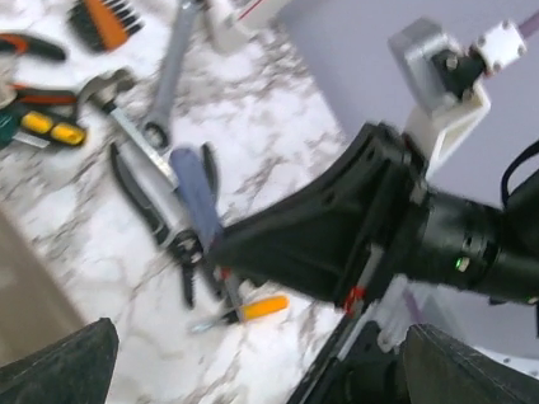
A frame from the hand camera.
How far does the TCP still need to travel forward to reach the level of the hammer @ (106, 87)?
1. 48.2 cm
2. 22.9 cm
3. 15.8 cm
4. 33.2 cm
4. 33.2 cm
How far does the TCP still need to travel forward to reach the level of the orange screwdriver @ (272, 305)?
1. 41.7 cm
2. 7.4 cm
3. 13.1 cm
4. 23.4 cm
4. 23.4 cm
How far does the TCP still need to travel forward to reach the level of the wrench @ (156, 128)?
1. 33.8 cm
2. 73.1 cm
1. 33.8 cm
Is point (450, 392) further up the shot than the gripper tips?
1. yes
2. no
2. no
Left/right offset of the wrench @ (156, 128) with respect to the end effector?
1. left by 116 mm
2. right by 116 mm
1. left by 116 mm
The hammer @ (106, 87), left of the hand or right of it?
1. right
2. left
2. left
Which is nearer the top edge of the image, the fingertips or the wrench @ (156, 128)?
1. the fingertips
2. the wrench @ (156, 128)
2. the wrench @ (156, 128)
